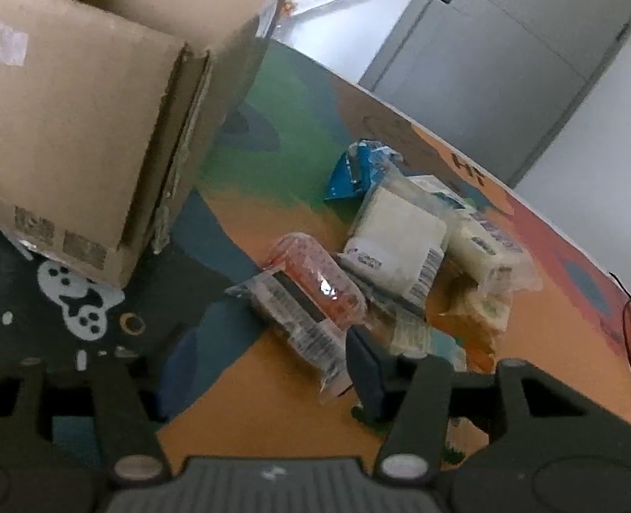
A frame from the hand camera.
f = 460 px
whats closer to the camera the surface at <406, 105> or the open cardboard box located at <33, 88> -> the open cardboard box located at <33, 88>
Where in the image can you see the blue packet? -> <354, 170>
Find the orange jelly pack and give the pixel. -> <317, 283>
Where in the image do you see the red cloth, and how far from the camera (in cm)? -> red cloth not found
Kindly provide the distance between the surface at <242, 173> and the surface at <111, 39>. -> approx. 17.6 cm
